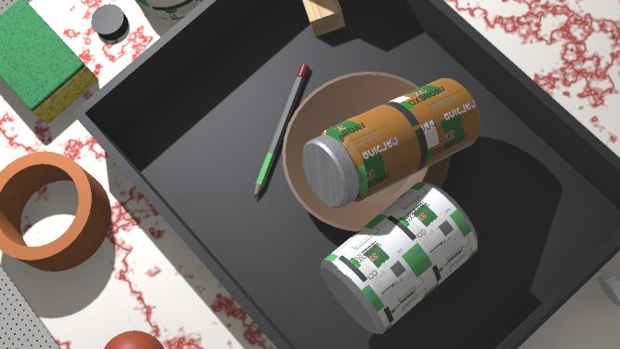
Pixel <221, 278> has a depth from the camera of 73.4 cm.
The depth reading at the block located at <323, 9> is 84.2 cm.
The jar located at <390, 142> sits 70.1 cm from the camera.
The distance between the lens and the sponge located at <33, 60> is 86.4 cm.
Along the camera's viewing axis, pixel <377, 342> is 77.1 cm out.
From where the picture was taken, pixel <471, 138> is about 75.1 cm away.
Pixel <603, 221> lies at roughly 77.4 cm from the camera.
